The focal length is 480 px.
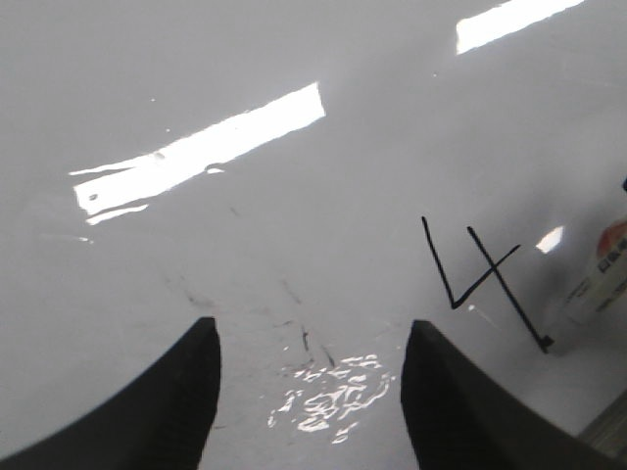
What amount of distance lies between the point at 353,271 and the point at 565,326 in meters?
0.121

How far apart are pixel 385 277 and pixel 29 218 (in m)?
0.163

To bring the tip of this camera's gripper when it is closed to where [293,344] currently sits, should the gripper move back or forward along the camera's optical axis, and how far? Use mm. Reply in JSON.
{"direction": "forward", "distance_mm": 103}

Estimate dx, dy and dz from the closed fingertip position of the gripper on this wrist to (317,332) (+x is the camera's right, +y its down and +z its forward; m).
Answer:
(0.002, 0.021, 0.108)

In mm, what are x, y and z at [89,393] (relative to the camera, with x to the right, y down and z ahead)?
(-89, 70, 193)

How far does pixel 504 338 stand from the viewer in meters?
0.249

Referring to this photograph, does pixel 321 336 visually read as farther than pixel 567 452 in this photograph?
Yes

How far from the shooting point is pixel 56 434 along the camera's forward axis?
0.218 feet

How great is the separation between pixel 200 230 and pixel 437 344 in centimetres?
15.0

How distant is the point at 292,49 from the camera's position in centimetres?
27.3

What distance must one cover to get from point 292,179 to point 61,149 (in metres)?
0.107

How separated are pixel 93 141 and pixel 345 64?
0.143 meters

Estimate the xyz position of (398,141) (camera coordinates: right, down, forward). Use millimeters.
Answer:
(47, -42, 273)

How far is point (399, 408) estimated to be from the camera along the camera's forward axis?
222mm

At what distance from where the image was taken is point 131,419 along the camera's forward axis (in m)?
0.072

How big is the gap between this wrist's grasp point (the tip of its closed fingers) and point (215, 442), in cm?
10.9

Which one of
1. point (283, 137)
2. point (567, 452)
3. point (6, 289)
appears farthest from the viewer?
point (283, 137)

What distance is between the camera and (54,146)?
220mm

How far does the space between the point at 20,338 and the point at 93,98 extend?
11.2 cm

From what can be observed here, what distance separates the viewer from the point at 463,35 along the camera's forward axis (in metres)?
0.315

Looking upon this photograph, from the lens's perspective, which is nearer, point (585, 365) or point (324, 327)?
point (324, 327)

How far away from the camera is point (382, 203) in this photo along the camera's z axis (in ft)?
0.842

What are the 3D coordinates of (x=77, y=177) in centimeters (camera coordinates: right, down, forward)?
(-10.6, -1.7, 21.8)

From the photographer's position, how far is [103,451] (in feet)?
0.207

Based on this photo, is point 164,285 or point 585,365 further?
point 585,365

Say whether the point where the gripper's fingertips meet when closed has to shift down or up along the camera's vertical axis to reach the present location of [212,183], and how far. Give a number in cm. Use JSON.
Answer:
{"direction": "up", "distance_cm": 4.9}

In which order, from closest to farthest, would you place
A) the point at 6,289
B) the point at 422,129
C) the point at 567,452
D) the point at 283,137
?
the point at 567,452
the point at 6,289
the point at 283,137
the point at 422,129
